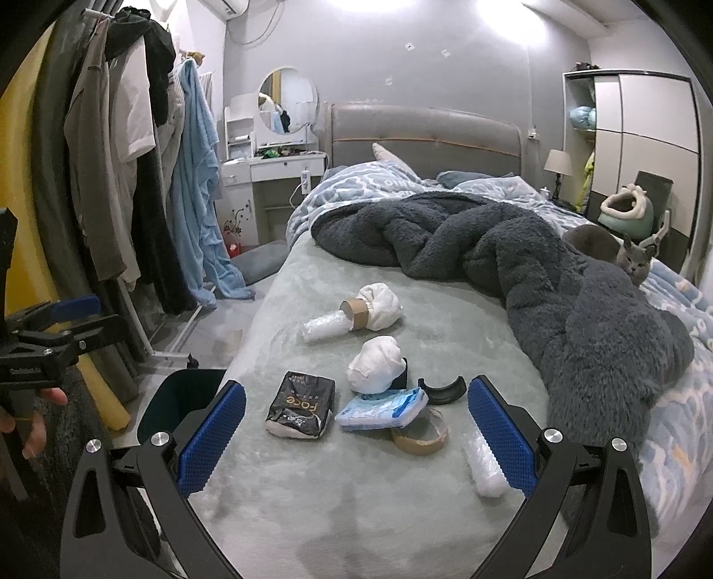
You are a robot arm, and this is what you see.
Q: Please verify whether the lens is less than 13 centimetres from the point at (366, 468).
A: Nope.
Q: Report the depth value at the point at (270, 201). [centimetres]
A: 186.1
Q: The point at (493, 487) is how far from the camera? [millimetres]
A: 153
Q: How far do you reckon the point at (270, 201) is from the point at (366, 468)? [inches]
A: 77.9
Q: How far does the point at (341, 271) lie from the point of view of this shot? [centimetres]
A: 55.5
